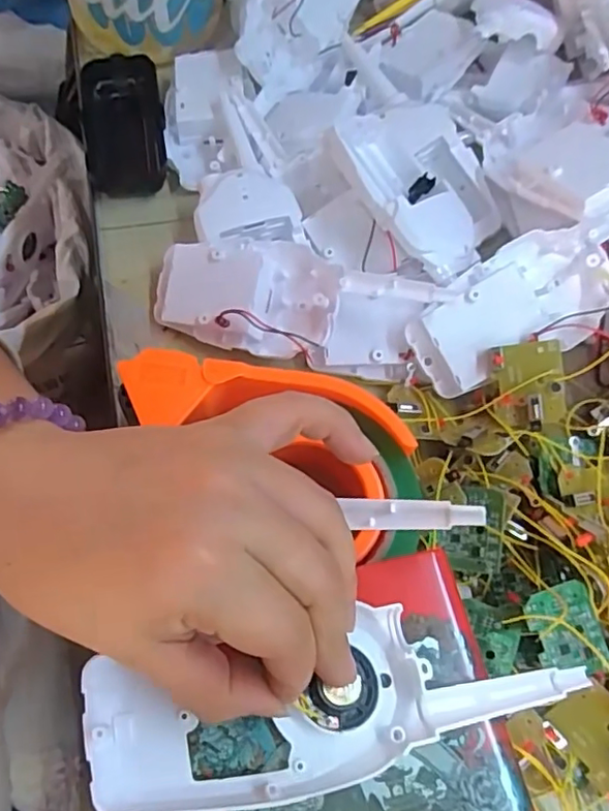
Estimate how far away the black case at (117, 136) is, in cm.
41.7
